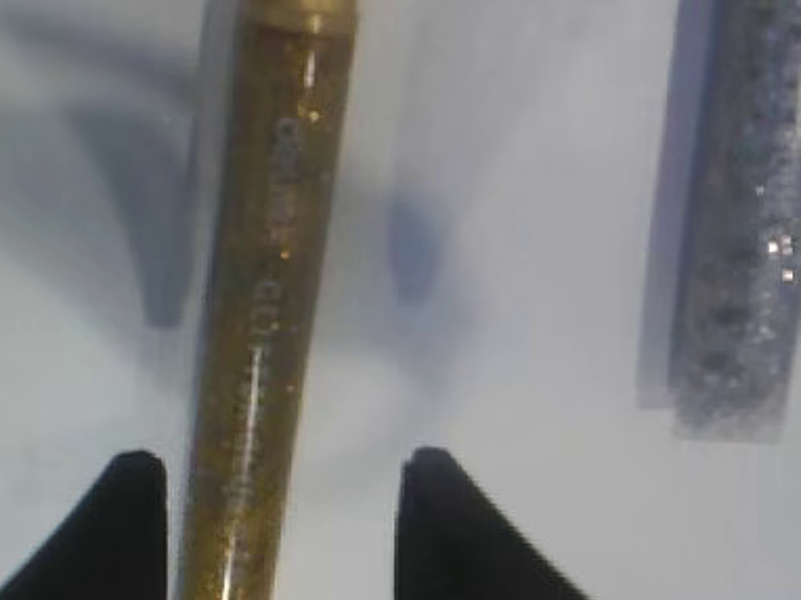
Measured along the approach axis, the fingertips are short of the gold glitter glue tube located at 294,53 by 0.7 in.
